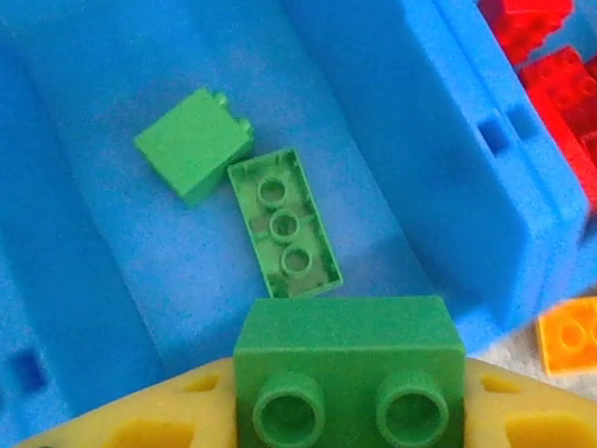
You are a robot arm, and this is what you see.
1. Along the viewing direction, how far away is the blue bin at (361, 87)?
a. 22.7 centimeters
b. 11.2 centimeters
a
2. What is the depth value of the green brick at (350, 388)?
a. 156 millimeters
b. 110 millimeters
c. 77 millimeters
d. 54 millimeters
c
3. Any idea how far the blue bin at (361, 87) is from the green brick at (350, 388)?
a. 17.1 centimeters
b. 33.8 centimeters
a
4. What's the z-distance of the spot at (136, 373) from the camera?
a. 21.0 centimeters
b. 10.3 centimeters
a
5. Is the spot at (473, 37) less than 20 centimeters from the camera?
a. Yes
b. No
a
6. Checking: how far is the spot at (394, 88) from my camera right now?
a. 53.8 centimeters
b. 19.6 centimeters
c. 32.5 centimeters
b
